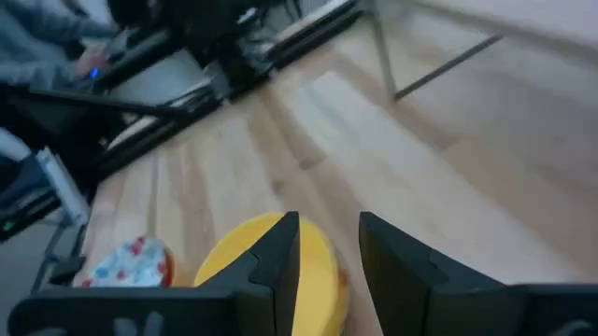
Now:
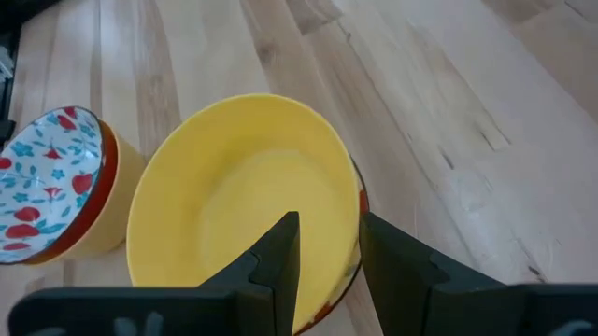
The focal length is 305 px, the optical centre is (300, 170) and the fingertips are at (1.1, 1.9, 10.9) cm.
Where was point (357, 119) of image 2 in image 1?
[344, 223]
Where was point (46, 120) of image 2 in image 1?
[121, 248]
